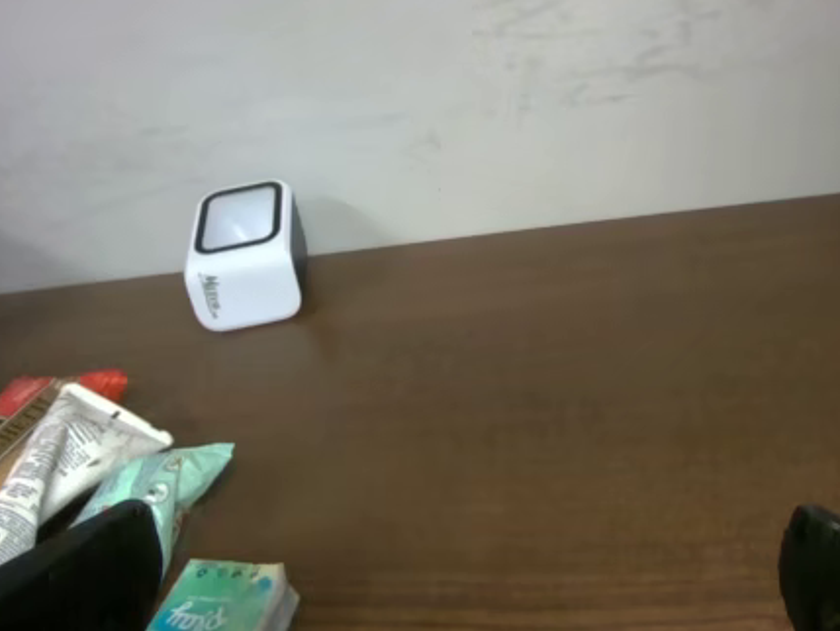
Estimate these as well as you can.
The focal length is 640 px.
In the pointing direction, the distance still to close between the jaws and the green packet at pixel <226, 612> is 11 cm.
In the pointing direction, the distance still to close between the jaws and the teal packet at pixel <169, 479> is 18 cm.
Getting the TCP in line with the green packet at pixel <226, 612> takes 10 cm left and 15 cm down.
Horizontally, the teal packet at pixel <169, 479> is offset from the gripper to the left.
